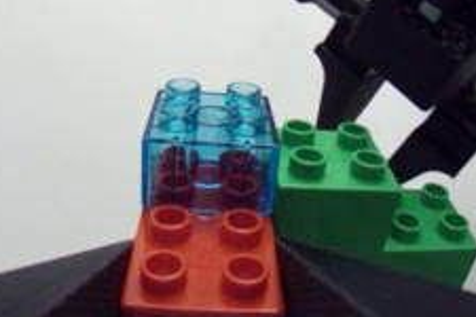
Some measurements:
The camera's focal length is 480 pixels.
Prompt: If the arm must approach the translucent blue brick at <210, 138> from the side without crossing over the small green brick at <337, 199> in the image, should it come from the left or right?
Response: Left

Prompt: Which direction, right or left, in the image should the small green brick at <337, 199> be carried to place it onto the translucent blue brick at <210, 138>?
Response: Left

